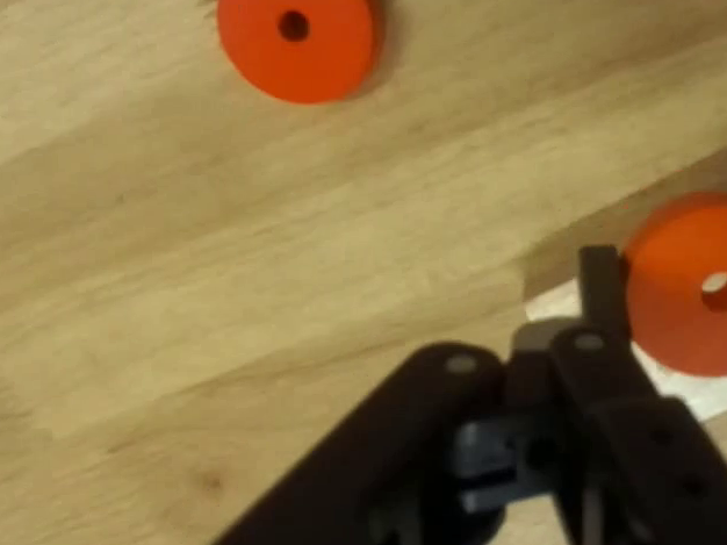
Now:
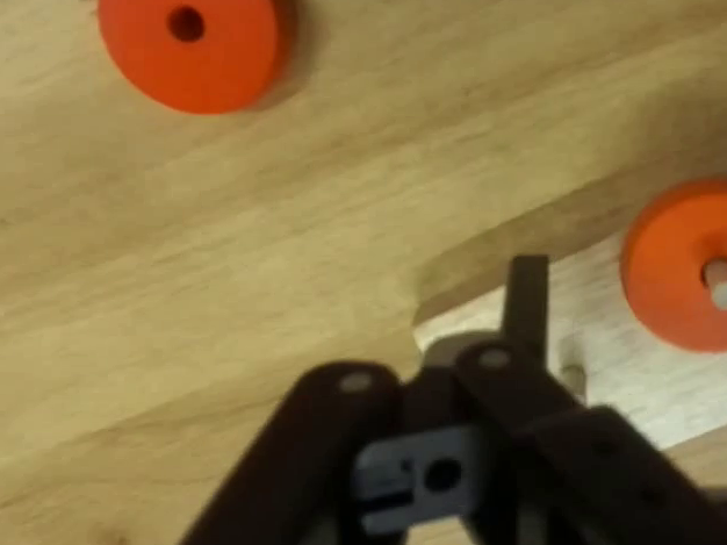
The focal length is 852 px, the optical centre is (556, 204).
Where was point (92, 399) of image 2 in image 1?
[194, 355]
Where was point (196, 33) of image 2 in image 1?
[302, 34]
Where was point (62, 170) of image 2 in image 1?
[174, 153]
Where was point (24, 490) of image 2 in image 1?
[131, 438]
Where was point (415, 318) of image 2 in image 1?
[482, 282]
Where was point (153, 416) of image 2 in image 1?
[248, 370]
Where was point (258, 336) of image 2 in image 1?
[343, 299]
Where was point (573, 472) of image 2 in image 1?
on the gripper
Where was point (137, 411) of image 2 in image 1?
[234, 366]
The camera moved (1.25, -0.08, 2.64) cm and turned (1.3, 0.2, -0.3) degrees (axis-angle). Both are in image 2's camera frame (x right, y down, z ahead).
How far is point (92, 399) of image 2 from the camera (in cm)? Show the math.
Match in image 1: (194, 355)
Lens distortion: small
Corrected for the turn = (194, 355) rotated by (-1.3, -0.2, 0.3) degrees = (188, 373)
Disparity in x = 188 - 92 = 96 px
Pixels from centre = 188 - 556 = -368 px
Depth = (focal length × move right - pixels from centre × move ahead) / disparity = (852 × 1.25 - (-368) × 2.64) / 96 = (1065 - (-971.52)) / 96 = 2036.52 / 96 = 21.2 cm
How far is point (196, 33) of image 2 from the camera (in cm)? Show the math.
Match in image 1: (302, 34)
Lens distortion: small
Corrected for the turn = (302, 34) rotated by (-1.3, -0.2, 0.3) degrees = (301, 53)
Disparity in x = 301 - 196 = 105 px
Pixels from centre = 301 - 556 = -255 px
Depth = (focal length × move right - pixels from centre × move ahead) / disparity = (852 × 1.25 - (-255) × 2.64) / 105 = (1065 - (-673.2)) / 105 = 1738.2 / 105 = 16.6 cm
